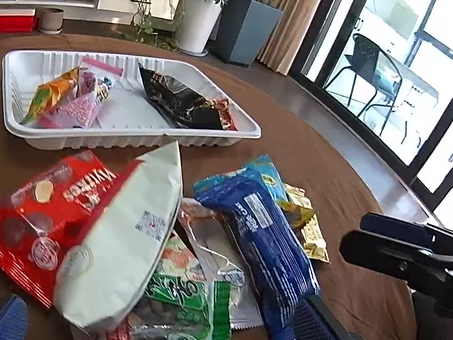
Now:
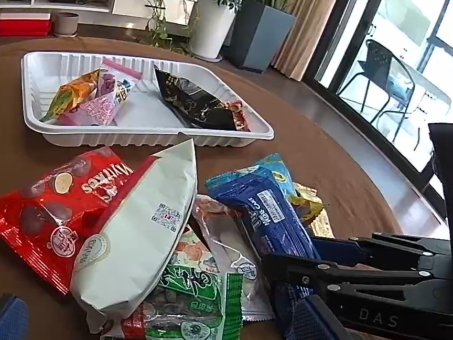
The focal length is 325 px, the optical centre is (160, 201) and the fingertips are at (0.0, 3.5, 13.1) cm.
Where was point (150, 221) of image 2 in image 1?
[134, 230]
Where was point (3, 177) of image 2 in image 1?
out of view
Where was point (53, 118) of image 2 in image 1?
[33, 120]
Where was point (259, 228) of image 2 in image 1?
[247, 234]
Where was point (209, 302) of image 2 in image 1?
[196, 312]
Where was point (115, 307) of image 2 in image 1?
[99, 323]
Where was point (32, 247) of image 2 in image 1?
[13, 260]
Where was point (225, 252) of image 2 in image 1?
[212, 258]
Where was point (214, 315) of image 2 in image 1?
[202, 325]
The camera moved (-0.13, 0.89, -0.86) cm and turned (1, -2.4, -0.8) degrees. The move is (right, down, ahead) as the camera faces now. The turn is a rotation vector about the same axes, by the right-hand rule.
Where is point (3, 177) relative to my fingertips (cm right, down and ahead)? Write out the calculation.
In image 1: out of view, so can't triangulate
Depth ~ 28.1 cm
Right of the camera ~ -14.9 cm
Down from the camera ~ -2.3 cm
From the fingertips = (right, down, depth) - fingertips = (-14.9, -2.3, 28.1) - (0.0, 3.5, 13.1) = (-14.9, -5.8, 15.0) cm
If I closed now, would that point be between the fingertips? no
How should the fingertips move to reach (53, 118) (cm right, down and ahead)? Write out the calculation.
In image 1: (33, 120)
Lens distortion: too large to triangulate
Depth ~ 30.7 cm
Right of the camera ~ -10.8 cm
Down from the camera ~ -8.3 cm
From the fingertips = (right, down, depth) - fingertips = (-10.8, -8.3, 30.7) - (0.0, 3.5, 13.1) = (-10.8, -11.8, 17.6) cm
If I closed now, would that point be between the fingertips? no
